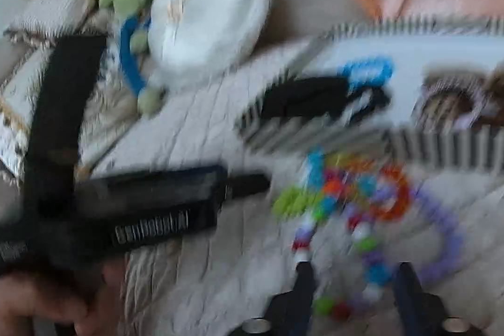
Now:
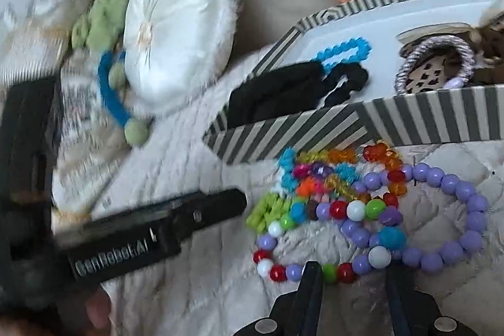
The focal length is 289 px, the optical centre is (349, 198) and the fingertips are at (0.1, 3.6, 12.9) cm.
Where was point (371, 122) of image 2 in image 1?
[392, 144]
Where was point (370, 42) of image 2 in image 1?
[395, 65]
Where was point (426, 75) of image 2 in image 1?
[442, 104]
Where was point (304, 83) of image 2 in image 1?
[333, 93]
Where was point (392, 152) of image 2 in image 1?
[405, 173]
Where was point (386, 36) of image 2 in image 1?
[410, 62]
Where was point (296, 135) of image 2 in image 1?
[324, 140]
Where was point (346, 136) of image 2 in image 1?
[369, 150]
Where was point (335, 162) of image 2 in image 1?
[358, 170]
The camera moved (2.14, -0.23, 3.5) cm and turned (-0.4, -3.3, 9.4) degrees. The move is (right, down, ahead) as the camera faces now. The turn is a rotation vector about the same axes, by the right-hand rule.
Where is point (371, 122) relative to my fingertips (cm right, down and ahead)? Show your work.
In image 1: (392, 144)
Lens distortion: small
Corrected for the turn = (392, 144) rotated by (0.4, 3.3, -9.4) degrees = (399, 134)
Parallax in x = 399 - 371 = 28 px
Pixels from centre = 399 - 349 = 50 px
Depth = (focal length * move right - pixels from centre * move ahead) / parallax = (289 * 2.14 - 50 * 3.5) / 28 = (618.46 - 175) / 28 = 443.46 / 28 = 15.8 cm
Right of the camera ≈ 1.3 cm
Down from the camera ≈ -4.3 cm
From the fingertips = (right, down, depth) - fingertips = (1.3, -4.3, 15.8) - (0.1, 3.6, 12.9) = (1.2, -7.9, 2.9) cm
Between the fingers? no
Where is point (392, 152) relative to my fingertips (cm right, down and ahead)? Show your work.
In image 1: (405, 173)
Lens distortion: small
Corrected for the turn = (405, 173) rotated by (0.4, 3.3, -9.4) degrees = (417, 160)
Parallax in x = 417 - 392 = 25 px
Pixels from centre = 417 - 349 = 68 px
Depth = (focal length * move right - pixels from centre * move ahead) / parallax = (289 * 2.14 - 68 * 3.5) / 25 = (618.46 - 238) / 25 = 380.46 / 25 = 15.2 cm
Right of the camera = (x - centre x) * depth / focal length = (392 - 349) * 15.2 / 289 = 2.3 cm
Down from the camera = (y - centre y) * depth / focal length = (152 - 198) * 15.2 / 289 = -2.4 cm
From the fingertips = (right, down, depth) - fingertips = (2.3, -2.4, 15.2) - (0.1, 3.6, 12.9) = (2.2, -6.0, 2.3) cm
Between the fingers? no
